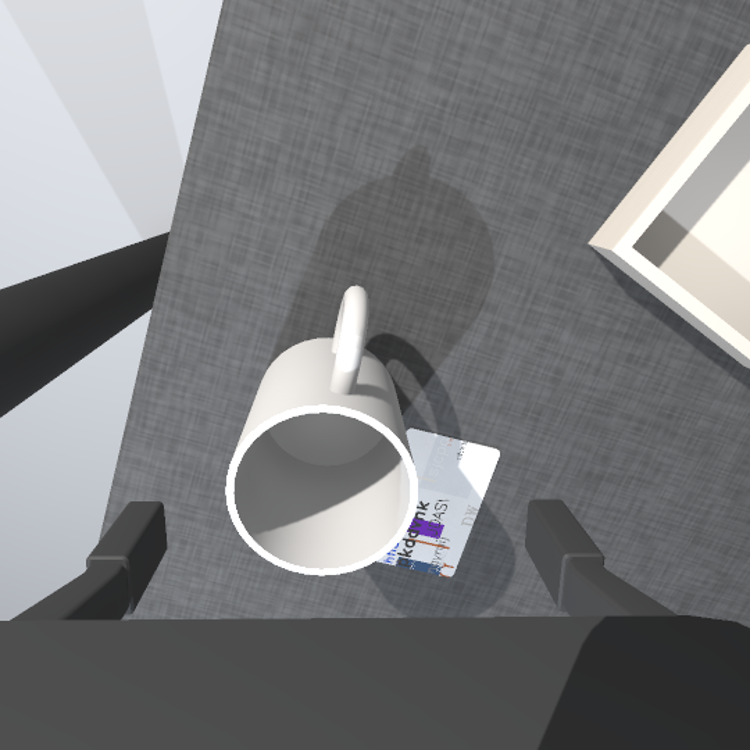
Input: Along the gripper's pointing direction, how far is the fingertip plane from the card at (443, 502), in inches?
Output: around 6.9 in
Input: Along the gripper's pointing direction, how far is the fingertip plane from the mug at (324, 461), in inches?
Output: around 6.7 in
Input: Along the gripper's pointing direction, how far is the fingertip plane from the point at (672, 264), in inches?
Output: around 6.5 in
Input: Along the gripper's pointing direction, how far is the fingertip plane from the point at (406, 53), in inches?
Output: around 6.3 in
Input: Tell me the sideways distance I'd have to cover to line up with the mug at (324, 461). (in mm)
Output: left 12 mm
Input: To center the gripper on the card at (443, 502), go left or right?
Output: right
